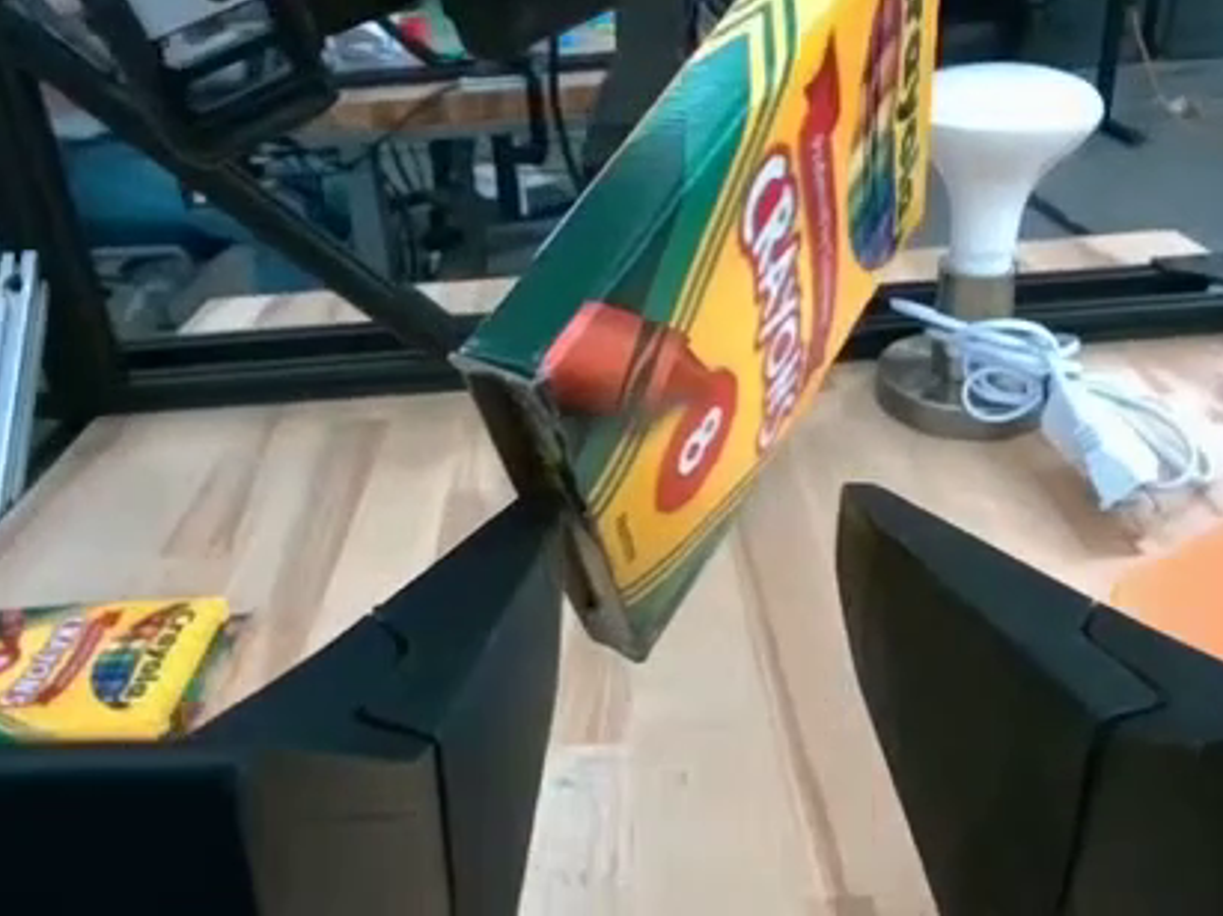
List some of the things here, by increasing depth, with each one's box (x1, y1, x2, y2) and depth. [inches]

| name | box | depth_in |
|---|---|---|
| white power cord | [893, 300, 1214, 509] | 17.0 |
| lamp with white bulb | [878, 62, 1104, 440] | 17.5 |

